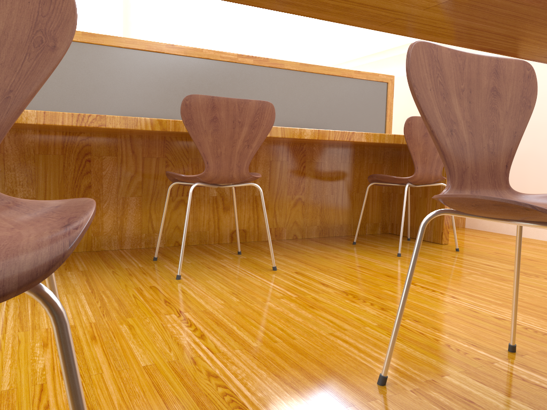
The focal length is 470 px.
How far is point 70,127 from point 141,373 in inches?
47.0

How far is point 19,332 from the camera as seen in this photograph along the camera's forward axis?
1.19 meters

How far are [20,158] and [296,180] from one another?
4.62 feet

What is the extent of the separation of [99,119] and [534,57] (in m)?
1.61

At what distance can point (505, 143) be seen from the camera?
1.03 metres

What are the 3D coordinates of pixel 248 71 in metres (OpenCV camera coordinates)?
(-0.14, -0.73, 2.59)

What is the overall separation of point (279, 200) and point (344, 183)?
0.47m

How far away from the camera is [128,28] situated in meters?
5.00

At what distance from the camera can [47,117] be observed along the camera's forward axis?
171 centimetres

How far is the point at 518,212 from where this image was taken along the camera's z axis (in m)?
0.73

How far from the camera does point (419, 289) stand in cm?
171

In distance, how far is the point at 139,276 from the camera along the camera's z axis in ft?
5.88

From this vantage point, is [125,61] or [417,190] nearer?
[125,61]

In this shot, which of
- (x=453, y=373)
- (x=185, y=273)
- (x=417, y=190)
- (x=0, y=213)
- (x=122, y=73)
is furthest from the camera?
(x=417, y=190)

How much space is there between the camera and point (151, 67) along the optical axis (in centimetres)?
235

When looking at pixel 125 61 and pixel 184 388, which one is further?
pixel 125 61

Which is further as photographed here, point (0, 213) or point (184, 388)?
point (184, 388)

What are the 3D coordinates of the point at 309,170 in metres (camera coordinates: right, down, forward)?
(0.21, -0.20, 2.77)

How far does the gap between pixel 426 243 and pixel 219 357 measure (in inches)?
76.5

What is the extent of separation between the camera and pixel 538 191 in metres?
2.99

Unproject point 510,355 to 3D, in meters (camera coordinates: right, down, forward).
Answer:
(0.57, 0.36, 1.13)

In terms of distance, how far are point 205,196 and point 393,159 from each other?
129 cm

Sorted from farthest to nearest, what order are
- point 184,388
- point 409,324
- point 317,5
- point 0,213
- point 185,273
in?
point 185,273
point 409,324
point 184,388
point 0,213
point 317,5
